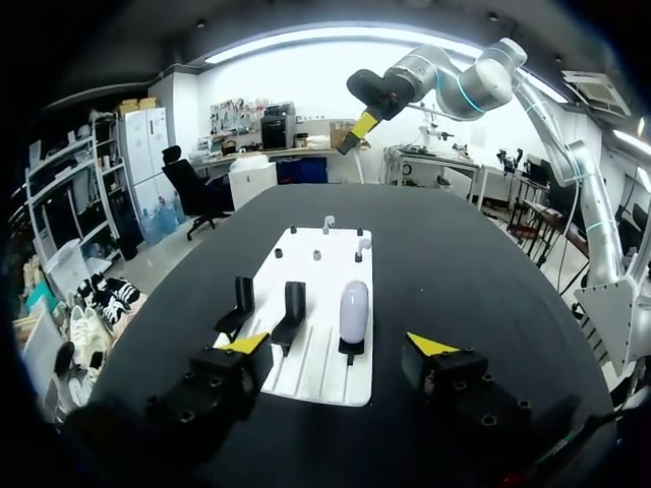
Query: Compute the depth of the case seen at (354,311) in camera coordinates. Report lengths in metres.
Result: 0.163 m
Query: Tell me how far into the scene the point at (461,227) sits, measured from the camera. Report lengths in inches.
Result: 17.1 in
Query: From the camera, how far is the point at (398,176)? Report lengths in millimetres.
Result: 2233 mm
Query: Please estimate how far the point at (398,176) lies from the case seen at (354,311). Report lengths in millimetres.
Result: 2360 mm
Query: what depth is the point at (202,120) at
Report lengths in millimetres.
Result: 2588 mm
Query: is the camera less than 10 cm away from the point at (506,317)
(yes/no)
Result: no
